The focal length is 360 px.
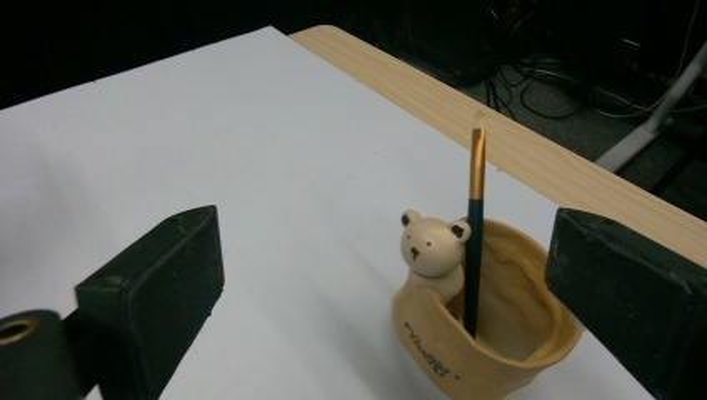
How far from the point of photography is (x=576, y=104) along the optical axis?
1.49m

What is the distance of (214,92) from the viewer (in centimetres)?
41.7

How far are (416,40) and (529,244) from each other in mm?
1604

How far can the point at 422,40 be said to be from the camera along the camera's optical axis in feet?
5.17

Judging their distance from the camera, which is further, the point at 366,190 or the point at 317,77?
the point at 317,77

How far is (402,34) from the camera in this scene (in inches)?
63.82

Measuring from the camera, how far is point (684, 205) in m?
1.13

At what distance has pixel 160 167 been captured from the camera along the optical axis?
0.33 meters

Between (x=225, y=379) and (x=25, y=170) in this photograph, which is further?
(x=25, y=170)

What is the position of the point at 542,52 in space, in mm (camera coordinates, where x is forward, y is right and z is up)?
(1748, 921, 712)

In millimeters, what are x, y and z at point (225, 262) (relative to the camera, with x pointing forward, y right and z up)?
(264, -93, -46)

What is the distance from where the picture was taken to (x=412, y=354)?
0.20 m

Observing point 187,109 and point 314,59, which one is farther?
point 314,59

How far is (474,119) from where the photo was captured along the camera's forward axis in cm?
40.9

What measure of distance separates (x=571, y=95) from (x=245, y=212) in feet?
5.45

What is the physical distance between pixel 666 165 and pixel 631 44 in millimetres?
603

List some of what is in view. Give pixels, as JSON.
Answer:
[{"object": "dark pencil", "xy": [476, 242]}]

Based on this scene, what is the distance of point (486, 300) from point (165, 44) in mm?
1146
